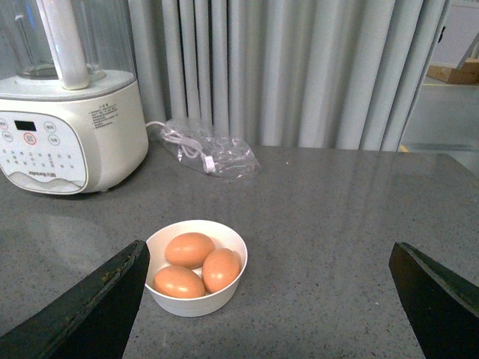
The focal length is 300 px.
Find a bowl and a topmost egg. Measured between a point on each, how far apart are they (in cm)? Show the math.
Bowl: at (223, 235), depth ≈ 36.5 cm
Topmost egg: at (188, 250), depth ≈ 34.2 cm
Gap across the image ≈ 4.0 cm
Depth gap = 36.5 − 34.2 = 2.3 cm
Total distance = √(gap across the image² + depth gap²) = √(4.0² + 2.3²) = 4.6 cm
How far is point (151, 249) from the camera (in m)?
0.339
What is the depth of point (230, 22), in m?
0.566
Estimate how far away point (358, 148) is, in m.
0.704
